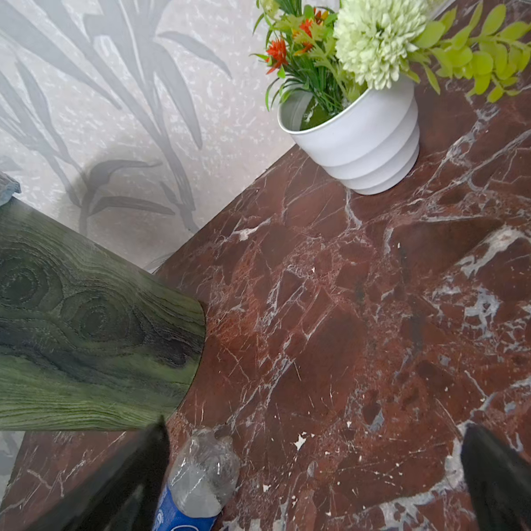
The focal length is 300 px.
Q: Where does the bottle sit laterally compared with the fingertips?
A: Left 9.8 cm
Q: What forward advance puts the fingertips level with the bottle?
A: 8.8 cm
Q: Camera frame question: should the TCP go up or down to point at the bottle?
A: Down
